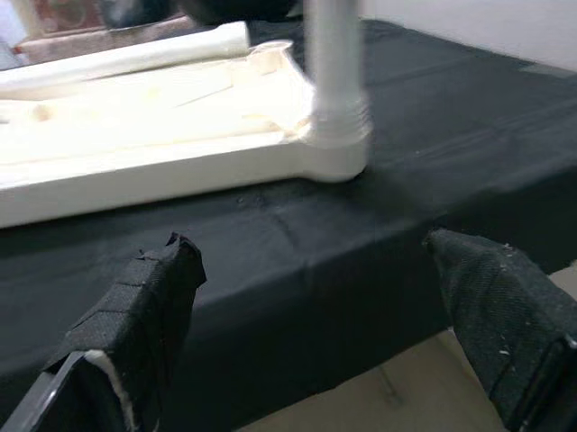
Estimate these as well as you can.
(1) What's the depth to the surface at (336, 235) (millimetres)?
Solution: Estimated at 233 mm.
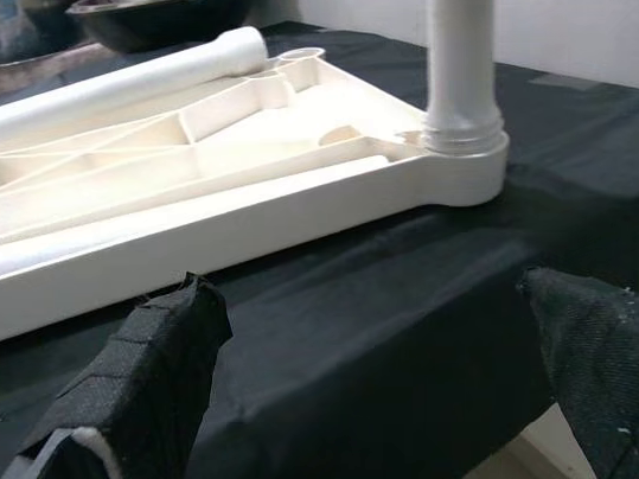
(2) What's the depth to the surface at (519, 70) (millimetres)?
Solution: Estimated at 492 mm.
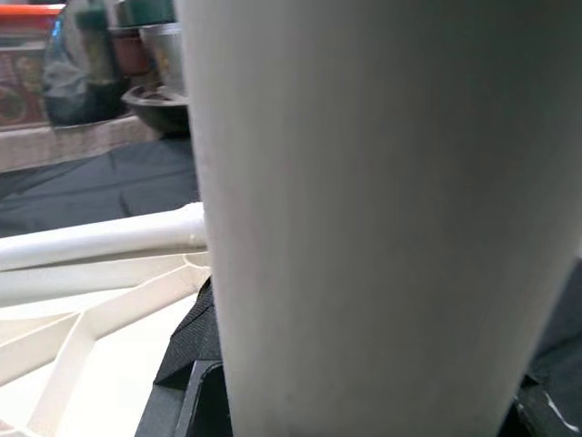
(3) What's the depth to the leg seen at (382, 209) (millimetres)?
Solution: Estimated at 42 mm.
